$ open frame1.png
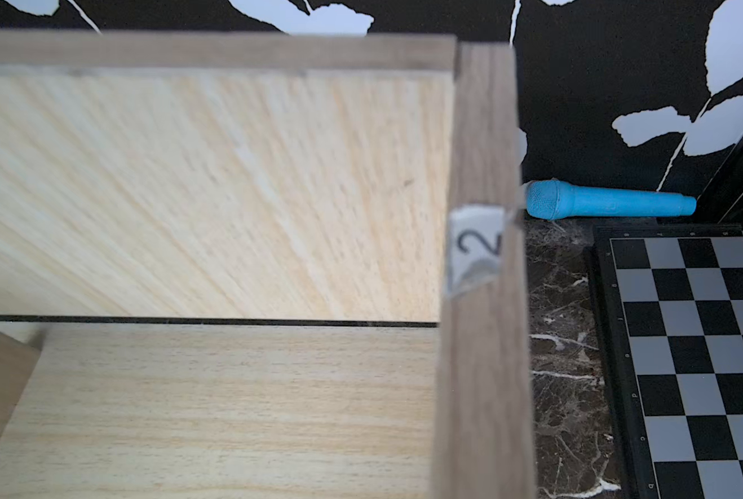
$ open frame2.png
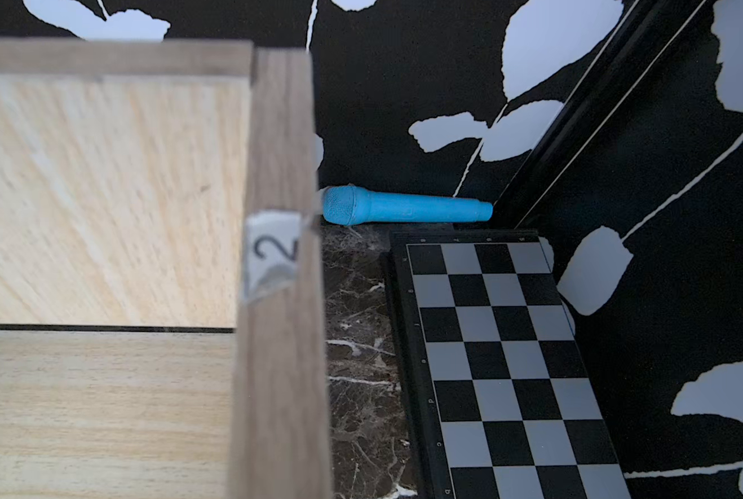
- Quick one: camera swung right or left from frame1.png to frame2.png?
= right
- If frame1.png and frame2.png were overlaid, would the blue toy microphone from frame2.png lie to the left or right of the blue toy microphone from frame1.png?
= left
